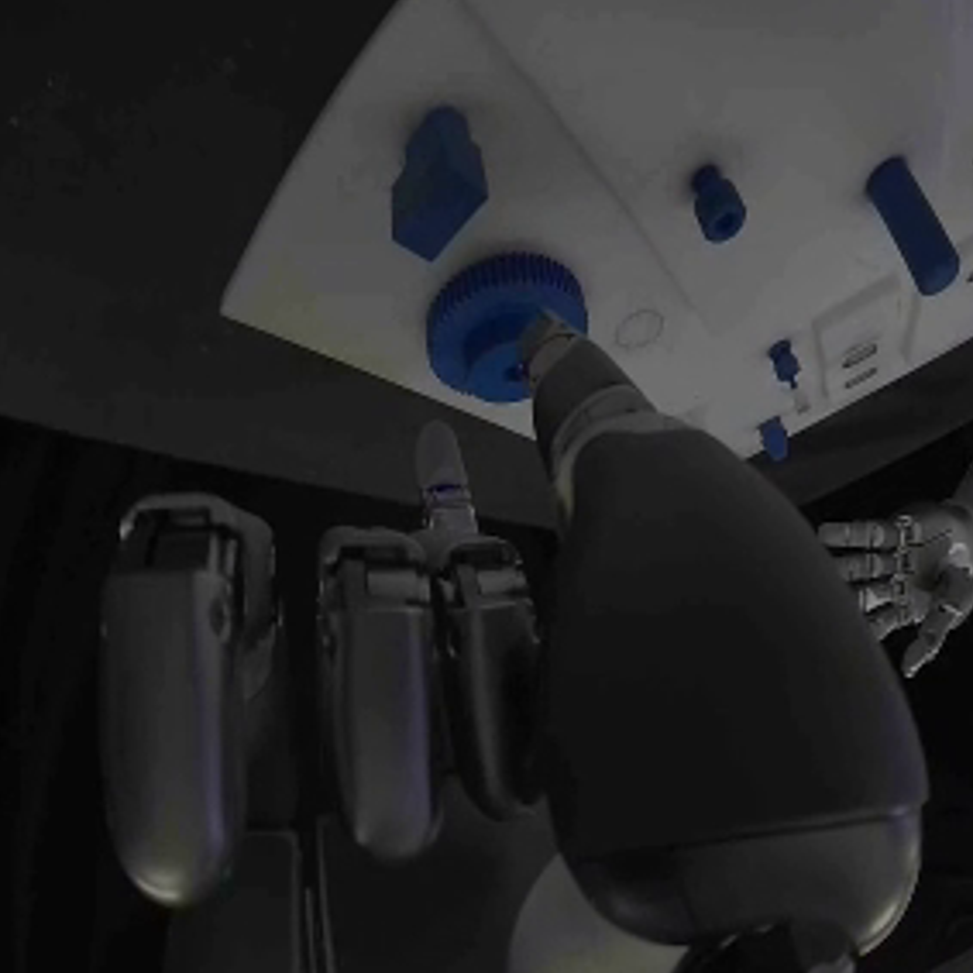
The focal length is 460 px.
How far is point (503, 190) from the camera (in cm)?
12.4
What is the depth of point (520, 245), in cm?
14.4
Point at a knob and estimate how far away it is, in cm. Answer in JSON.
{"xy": [507, 318], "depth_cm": 15.1}
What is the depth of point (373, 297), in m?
0.146
